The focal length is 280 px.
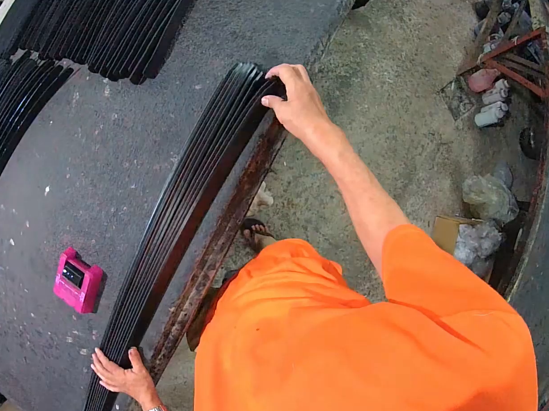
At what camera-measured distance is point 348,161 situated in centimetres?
37.1

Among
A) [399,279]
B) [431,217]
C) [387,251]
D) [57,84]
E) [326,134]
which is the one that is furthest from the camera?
[431,217]

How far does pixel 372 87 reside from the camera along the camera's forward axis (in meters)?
1.273

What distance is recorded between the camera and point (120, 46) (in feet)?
1.373

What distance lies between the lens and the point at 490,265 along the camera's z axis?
1138mm

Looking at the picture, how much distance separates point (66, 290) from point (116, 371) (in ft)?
0.654

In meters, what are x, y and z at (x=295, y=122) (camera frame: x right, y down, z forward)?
(0.032, -0.119, 0.384)

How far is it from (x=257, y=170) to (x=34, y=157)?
1.679 ft

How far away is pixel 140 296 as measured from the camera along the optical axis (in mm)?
443

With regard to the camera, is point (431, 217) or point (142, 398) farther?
point (431, 217)

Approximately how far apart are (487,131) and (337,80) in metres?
1.036

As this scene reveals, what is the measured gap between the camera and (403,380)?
0.150 metres

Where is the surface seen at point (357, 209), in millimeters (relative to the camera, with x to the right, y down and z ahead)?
(117, 5, 375)

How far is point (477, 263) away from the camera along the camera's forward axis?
3.782 feet

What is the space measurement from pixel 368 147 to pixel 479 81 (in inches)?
36.05

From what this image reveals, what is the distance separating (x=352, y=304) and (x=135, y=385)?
1.500ft

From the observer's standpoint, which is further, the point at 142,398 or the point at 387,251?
the point at 142,398

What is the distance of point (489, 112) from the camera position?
118.3 cm

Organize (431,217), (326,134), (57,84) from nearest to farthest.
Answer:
(326,134) < (57,84) < (431,217)

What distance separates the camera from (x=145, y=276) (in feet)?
1.448

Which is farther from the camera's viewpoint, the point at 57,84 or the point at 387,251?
the point at 57,84

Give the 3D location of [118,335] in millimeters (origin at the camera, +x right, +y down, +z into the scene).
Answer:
(-308, 258, 440)

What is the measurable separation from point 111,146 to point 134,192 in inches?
4.16
